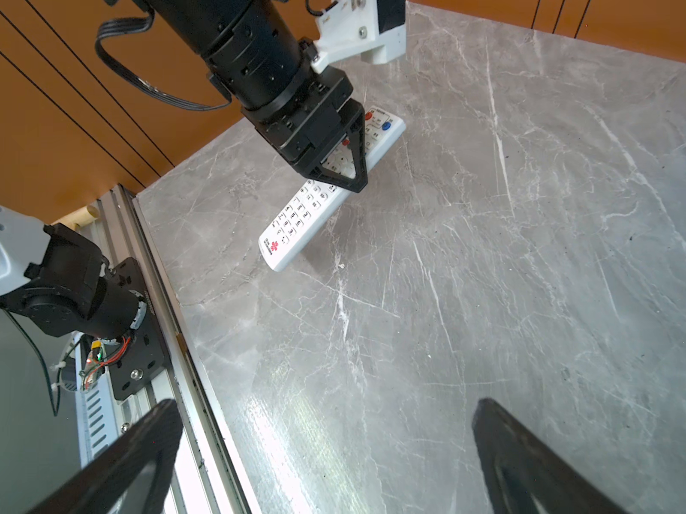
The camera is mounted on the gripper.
what is distance of the point at [238, 246] to the camera
a) 41.2cm
b) 23.5cm
c) 13.5cm
d) 7.7cm
a) 41.2cm
between the point at [312, 298] and the point at [577, 80] which is further from camera
a) the point at [312, 298]
b) the point at [577, 80]
b) the point at [577, 80]
Along the camera's viewing axis, how much farther is the point at [497, 49] than the point at [579, 484]?
a) 42.6cm
b) 23.3cm
c) 78.1cm
a) 42.6cm
Range to the point at [293, 118]?
a) 10.1cm
b) 19.6cm
b) 19.6cm
How far does the point at [547, 187] lie from the point of view of this shot?
a) 49.5cm
b) 34.8cm
c) 70.4cm
b) 34.8cm
Straight-line distance, the point at [497, 49] to the point at [238, 246]?
a) 8.7cm
b) 52.7cm
c) 15.9cm
d) 28.9cm
b) 52.7cm
I'd like to know the distance between the point at [579, 484] and the point at [293, 118].
a) 20.6cm
b) 30.4cm
a) 20.6cm
